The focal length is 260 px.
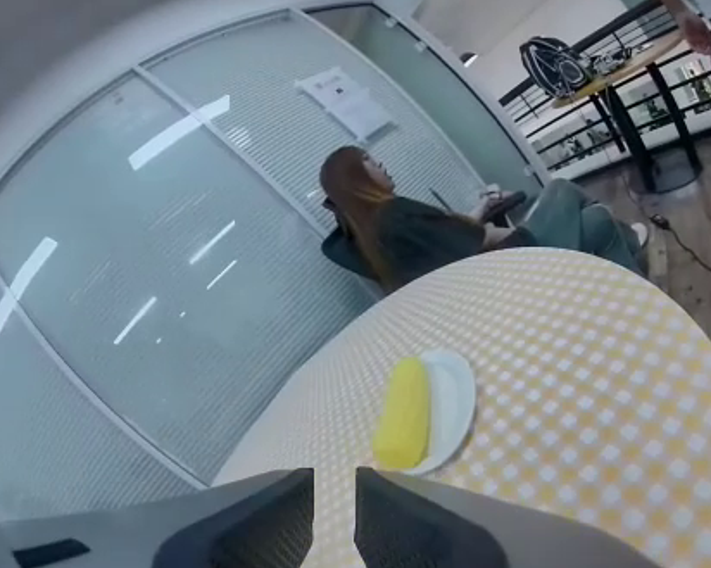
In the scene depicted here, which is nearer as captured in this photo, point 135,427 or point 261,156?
point 135,427

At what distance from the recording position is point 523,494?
0.410 ft

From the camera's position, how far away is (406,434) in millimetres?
204

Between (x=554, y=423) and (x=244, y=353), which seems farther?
(x=244, y=353)

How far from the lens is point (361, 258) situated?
2.913 ft

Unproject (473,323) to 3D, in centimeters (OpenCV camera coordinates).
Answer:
(16.2, 5.0, 34.1)

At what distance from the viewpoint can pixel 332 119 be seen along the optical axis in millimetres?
1251

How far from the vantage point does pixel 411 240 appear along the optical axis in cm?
72.9

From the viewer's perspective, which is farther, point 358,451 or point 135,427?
point 135,427

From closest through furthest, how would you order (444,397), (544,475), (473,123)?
(544,475), (444,397), (473,123)

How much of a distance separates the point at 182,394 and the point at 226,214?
705mm

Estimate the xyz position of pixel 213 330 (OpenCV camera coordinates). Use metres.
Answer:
(-0.517, 0.154, 0.856)

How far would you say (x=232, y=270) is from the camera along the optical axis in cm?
93.2

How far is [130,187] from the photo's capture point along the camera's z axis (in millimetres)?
835

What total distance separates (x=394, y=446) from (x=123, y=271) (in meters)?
1.071

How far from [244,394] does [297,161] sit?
39.40 inches

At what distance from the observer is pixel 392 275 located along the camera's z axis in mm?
817

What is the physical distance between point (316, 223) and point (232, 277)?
40.8 centimetres

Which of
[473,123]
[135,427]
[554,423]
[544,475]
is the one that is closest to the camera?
[544,475]

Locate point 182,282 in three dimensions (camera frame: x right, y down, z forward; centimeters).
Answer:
(-63.0, -3.0, 84.9)

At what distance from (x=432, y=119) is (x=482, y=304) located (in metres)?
1.595

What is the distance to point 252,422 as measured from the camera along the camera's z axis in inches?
32.77

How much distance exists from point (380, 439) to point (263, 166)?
114.6cm
